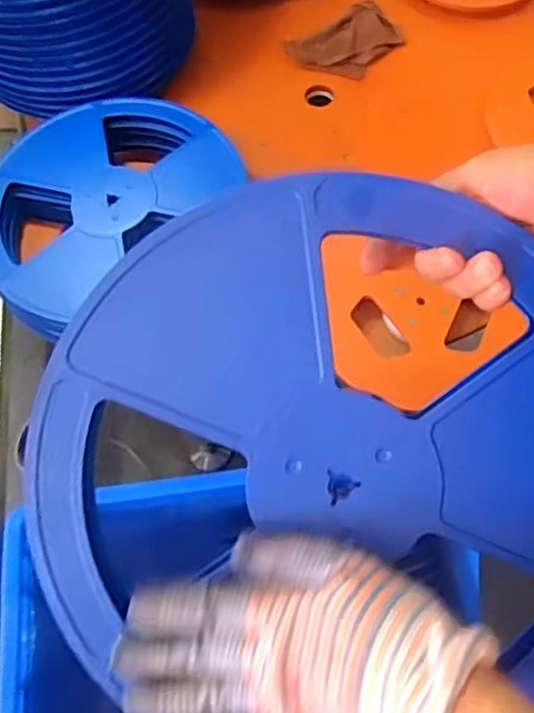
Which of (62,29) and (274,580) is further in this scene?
(62,29)

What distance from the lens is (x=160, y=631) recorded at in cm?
35.6

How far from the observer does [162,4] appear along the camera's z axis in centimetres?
90.0

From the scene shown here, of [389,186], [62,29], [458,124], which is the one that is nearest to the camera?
[389,186]

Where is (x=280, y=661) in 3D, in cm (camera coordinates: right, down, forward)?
(0.8, 14.4, 33.1)

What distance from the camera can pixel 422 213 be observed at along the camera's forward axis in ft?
1.081

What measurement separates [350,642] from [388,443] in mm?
95

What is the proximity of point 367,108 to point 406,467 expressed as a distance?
774 millimetres

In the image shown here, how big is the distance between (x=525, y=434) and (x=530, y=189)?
13.1cm

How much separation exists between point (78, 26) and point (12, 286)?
0.363 m

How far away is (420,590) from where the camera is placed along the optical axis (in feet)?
1.073

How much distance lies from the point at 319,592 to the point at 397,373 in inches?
18.40

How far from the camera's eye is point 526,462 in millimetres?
352

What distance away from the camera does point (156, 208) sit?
31.25 inches

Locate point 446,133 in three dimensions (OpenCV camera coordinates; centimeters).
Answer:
(27.8, -34.4, 96.5)

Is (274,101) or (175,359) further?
(274,101)

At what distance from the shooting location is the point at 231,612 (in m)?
0.346

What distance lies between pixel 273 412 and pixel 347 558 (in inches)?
3.20

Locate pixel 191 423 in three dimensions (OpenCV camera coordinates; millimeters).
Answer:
(-38, 34, 357)

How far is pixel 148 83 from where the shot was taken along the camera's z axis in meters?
0.957

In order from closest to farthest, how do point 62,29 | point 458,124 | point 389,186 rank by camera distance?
point 389,186
point 62,29
point 458,124

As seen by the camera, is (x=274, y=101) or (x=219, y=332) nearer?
(x=219, y=332)

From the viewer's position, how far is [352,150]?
985mm
